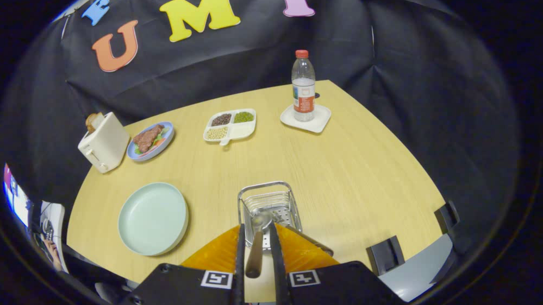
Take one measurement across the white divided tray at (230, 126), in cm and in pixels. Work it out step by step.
Actual span ~ 16.5 cm
Opposite edges: (203, 131), (256, 123)
Span in the image = sqrt((256 - 203)**2 + (131 - 123)**2) = 54 px
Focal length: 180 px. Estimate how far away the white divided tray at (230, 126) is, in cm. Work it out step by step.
Depth = focal length * actual span / span in the image = 180 * 16.5 / 54 = 55.0 cm
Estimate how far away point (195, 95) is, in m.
0.822
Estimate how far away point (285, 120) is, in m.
0.499
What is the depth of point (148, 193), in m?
0.356
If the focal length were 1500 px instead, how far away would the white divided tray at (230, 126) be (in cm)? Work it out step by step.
Depth = focal length * actual span / span in the image = 1500 * 16.5 / 54 = 458.3 cm
